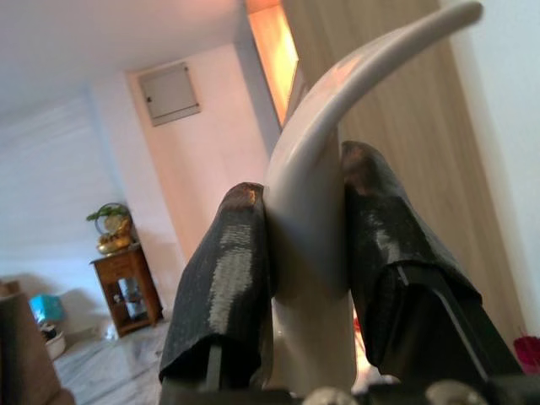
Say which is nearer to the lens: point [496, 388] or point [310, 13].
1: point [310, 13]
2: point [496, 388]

2

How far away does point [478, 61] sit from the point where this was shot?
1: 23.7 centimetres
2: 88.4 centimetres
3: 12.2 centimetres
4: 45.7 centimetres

2

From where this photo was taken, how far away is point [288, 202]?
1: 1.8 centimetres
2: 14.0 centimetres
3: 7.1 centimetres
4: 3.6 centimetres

3

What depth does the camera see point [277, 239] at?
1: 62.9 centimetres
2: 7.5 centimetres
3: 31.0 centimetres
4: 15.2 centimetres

2

